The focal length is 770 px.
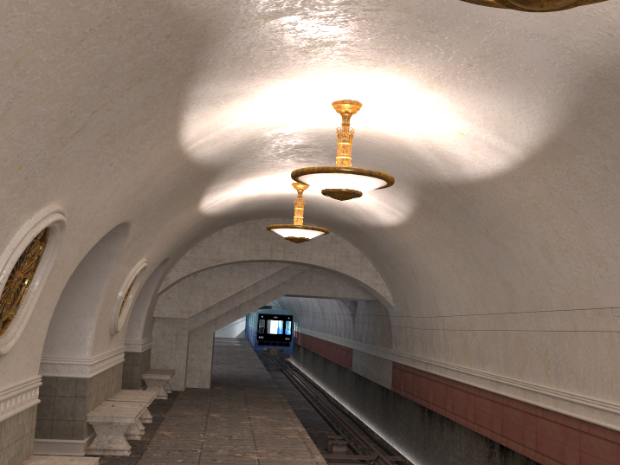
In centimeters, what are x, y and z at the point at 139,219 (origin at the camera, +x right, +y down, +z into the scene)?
(-202, -15, 919)

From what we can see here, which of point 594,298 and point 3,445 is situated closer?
point 3,445

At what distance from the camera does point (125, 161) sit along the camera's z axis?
6533 mm

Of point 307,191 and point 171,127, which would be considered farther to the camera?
point 307,191

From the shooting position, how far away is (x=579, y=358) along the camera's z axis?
27.1 ft

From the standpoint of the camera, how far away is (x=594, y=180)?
6512 mm

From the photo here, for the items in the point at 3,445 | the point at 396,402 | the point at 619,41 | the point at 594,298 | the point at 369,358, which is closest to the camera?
the point at 619,41

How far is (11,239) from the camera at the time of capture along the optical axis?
5.23 m

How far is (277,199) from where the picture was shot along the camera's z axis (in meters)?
14.1

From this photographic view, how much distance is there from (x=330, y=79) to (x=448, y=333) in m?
7.52

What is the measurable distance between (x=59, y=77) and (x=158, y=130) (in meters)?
2.31

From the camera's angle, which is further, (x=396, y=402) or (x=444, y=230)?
(x=396, y=402)

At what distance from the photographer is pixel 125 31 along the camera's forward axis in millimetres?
4215

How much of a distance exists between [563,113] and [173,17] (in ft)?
10.5

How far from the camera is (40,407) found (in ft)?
32.2

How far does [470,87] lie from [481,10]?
141 centimetres

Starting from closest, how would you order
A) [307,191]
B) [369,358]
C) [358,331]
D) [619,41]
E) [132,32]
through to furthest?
[132,32] → [619,41] → [307,191] → [369,358] → [358,331]

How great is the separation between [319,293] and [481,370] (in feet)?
26.8

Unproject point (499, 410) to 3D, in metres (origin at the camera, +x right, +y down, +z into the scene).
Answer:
(2.67, 2.51, 10.73)

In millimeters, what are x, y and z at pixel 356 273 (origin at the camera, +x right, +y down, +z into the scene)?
(1034, 906, 17039)

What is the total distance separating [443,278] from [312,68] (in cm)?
688

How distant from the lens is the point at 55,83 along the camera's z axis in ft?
13.6

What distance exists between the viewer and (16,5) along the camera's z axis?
3.21m
